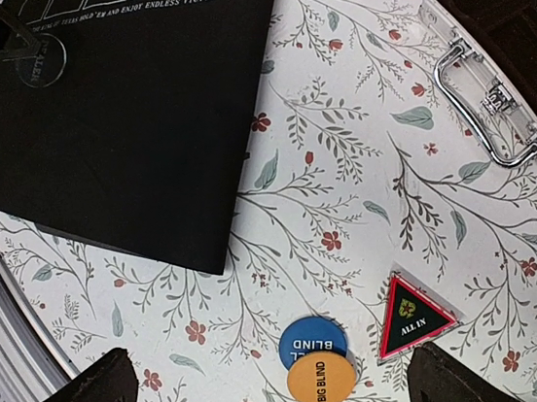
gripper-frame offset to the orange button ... 3.6cm right / 11.5cm down / 7.2cm forward
